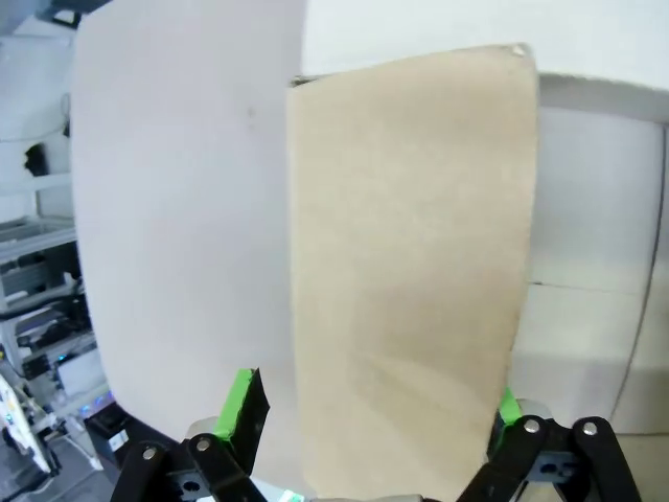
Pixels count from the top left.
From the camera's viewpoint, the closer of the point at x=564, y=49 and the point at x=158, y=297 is the point at x=564, y=49.
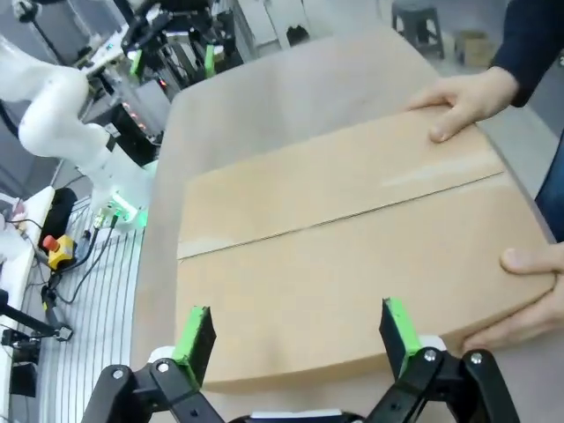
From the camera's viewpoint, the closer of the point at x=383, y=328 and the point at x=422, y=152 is the point at x=383, y=328.
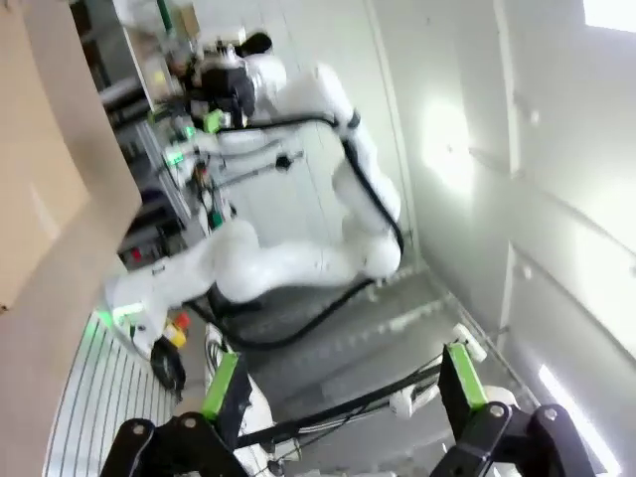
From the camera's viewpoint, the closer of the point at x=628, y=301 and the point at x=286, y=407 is the point at x=628, y=301.
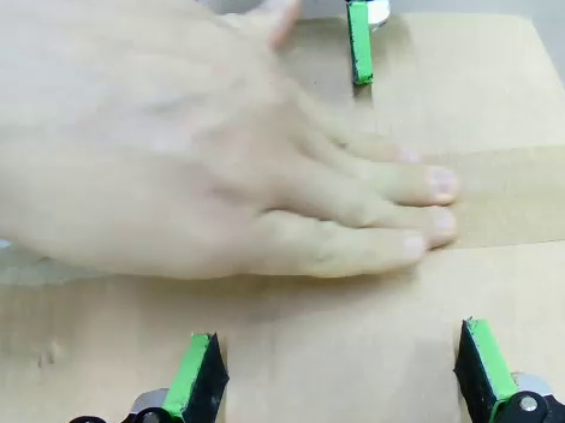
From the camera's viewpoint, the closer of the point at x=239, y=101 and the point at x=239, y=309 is the point at x=239, y=101.
